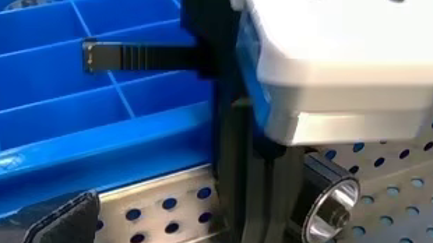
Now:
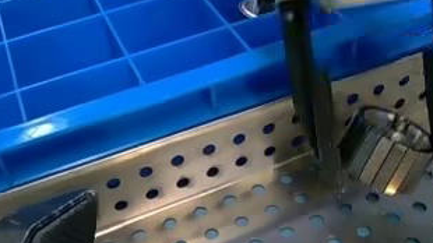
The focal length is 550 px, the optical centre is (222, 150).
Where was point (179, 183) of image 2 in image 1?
[168, 228]
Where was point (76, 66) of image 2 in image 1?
[56, 91]
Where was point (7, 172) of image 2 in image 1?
out of view
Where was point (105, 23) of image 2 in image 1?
hidden
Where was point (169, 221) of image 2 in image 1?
out of view
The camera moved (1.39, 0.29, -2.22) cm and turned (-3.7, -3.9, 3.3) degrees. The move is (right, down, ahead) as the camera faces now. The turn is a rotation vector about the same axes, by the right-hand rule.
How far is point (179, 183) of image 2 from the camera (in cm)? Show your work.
In image 1: (168, 228)
Lens distortion: small
Without the rotation = (168, 228) rotated by (3.7, 3.9, -3.3) degrees = (209, 194)
Parallax in x = 209 − 179 = 30 px
Pixels from centre = 209 − 222 = -13 px
Depth = (focal length × move right − pixels from centre × move ahead) / parallax = (550 × 1.39 − (-13) × (-2.22)) / 30 = (764.5 − 28.86) / 30 = 735.64 / 30 = 24.5 cm
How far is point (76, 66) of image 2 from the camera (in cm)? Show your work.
In image 1: (56, 91)
Lens distortion: small
Without the rotation = (56, 91) rotated by (3.7, 3.9, -3.3) degrees = (91, 65)
Parallax in x = 91 − 76 = 15 px
Pixels from centre = 91 − 222 = -131 px
Depth = (focal length × move right − pixels from centre × move ahead) / parallax = (550 × 1.39 − (-131) × (-2.22)) / 15 = (764.5 − 290.82) / 15 = 473.68 / 15 = 31.6 cm
